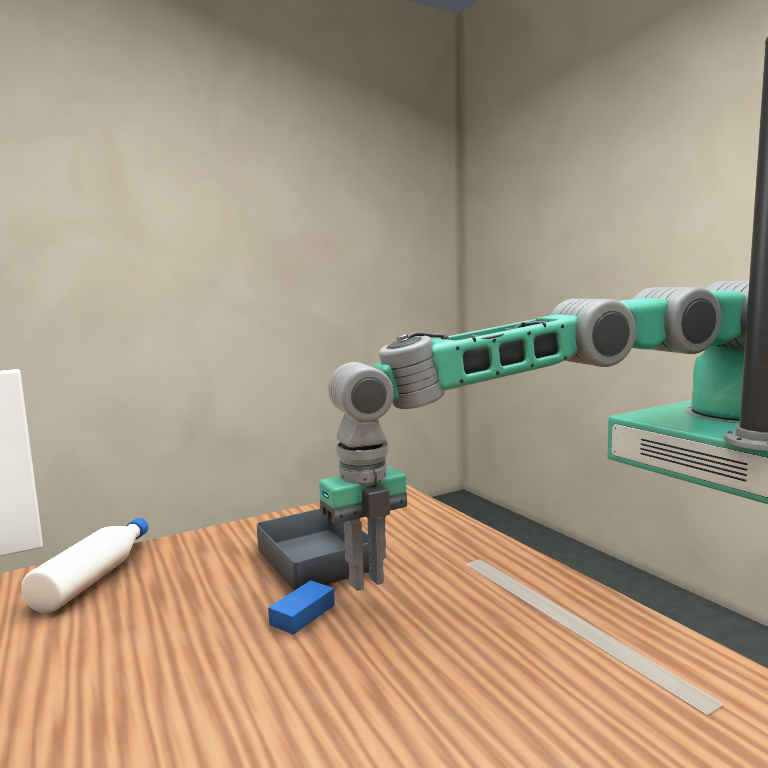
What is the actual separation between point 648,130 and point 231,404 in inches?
80.14

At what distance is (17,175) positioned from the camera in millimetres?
2202

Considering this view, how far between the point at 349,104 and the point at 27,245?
60.57 inches

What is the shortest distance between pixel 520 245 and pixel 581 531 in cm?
136.5

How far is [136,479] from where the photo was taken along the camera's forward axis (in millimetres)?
2548

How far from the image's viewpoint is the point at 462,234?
3222 millimetres

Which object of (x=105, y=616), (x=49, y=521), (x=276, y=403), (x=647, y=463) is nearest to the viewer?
(x=105, y=616)

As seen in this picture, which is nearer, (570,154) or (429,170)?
(570,154)

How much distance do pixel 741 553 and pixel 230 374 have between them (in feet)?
7.007

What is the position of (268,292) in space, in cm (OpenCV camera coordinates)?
(-53.1, -42.1, 273.5)

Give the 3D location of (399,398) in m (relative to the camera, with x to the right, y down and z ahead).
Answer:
(0.021, 0.019, 0.788)

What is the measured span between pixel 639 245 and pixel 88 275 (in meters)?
2.161

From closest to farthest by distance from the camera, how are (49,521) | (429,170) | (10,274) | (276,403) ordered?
(10,274), (49,521), (276,403), (429,170)

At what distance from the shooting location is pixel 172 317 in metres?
2.538

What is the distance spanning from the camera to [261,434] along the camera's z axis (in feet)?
9.201

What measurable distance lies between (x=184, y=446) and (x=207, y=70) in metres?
1.600

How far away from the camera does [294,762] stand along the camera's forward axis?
0.564 metres

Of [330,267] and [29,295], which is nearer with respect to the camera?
[29,295]

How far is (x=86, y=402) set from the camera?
241.3 centimetres

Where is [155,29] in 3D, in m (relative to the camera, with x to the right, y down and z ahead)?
(-0.910, -1.412, 2.368)

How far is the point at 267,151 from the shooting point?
2651 millimetres

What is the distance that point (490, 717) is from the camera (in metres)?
0.614

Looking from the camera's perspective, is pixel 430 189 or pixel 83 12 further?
pixel 430 189
